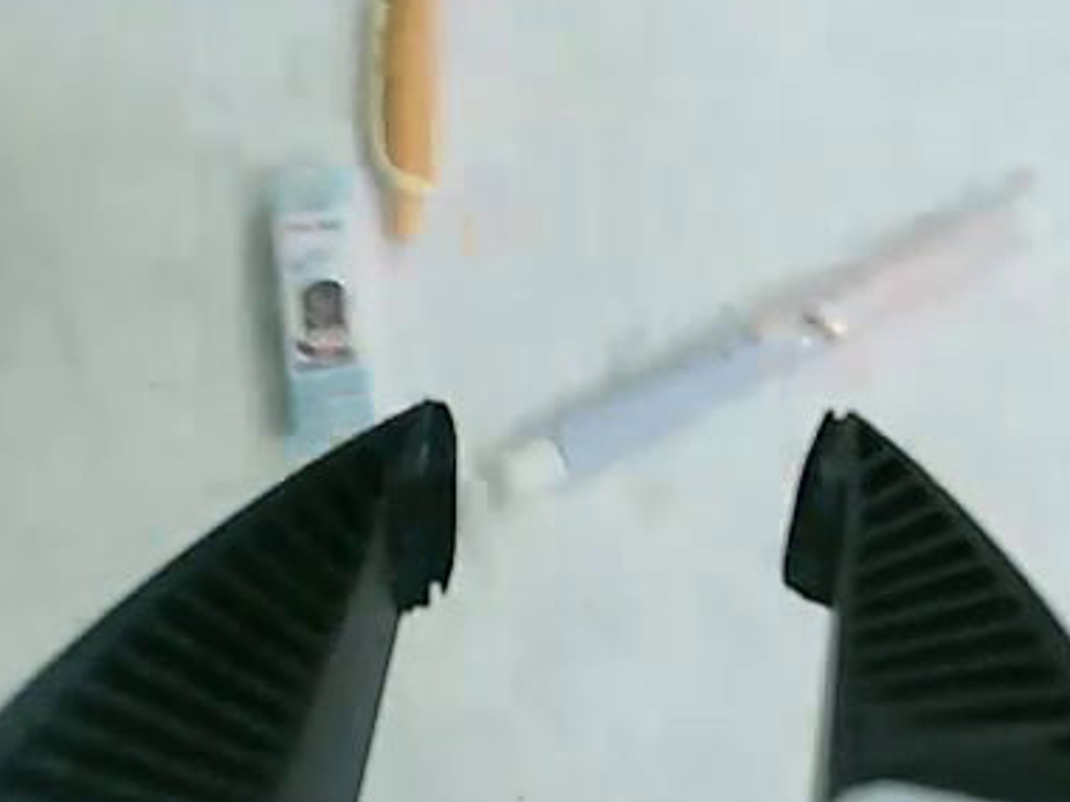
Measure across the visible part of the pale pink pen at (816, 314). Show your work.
Real size ≈ 14.4 cm
Edge pixels: (490, 484), (1015, 211)
Size in pixels = √((1015 - 490)² + (484 - 211)²) = 592 px
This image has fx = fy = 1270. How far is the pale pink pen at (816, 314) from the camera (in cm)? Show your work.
Distance = focal length × real size / size in pixels = 1270 × 14.4 / 592 = 30.9 cm
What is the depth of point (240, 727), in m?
0.091
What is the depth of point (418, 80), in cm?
28.6
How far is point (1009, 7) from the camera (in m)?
0.314
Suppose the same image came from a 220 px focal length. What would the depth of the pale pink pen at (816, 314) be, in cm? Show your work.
Distance = focal length × real size / size in pixels = 220 × 14.4 / 592 = 5.4 cm
